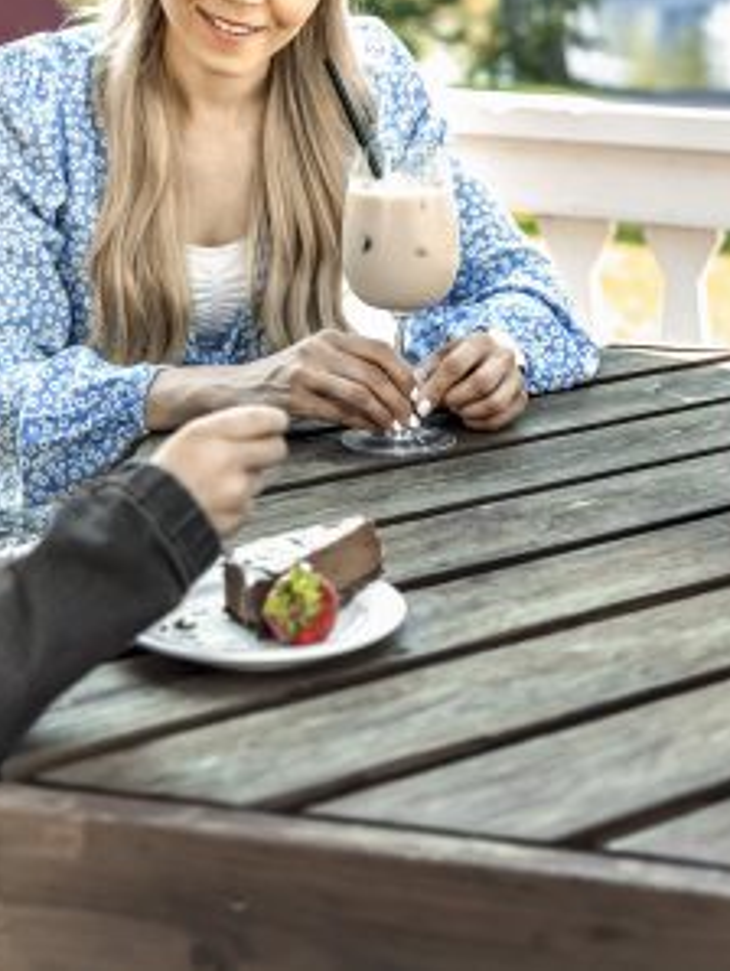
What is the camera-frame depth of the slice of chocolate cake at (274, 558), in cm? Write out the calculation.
Edge pixels: (224, 602), (381, 544)
Real size parallel to the image plane: about 11.6 cm
Size in the image = sqrt((381 - 224)^2 + (602 - 544)^2) = 167 px
Focal length: about 2320 px
Distance = focal length * real size / size in the image = 2320 * 11.6 / 167 = 161.1 cm
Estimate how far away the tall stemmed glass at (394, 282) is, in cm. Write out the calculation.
Edge pixels: (400, 173), (400, 453)
Real size parallel to the image plane: about 27.6 cm
Size in the image = 453 - 173 = 280 px
Distance = focal length * real size / size in the image = 2320 * 27.6 / 280 = 228.7 cm
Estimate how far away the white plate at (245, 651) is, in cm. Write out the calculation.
Edge pixels: (160, 620), (394, 634)
Real size parallel to the image plane: about 15.7 cm
Size in the image = sqrt((394 - 160)^2 + (634 - 620)^2) = 234 px
Distance = focal length * real size / size in the image = 2320 * 15.7 / 234 = 155.7 cm
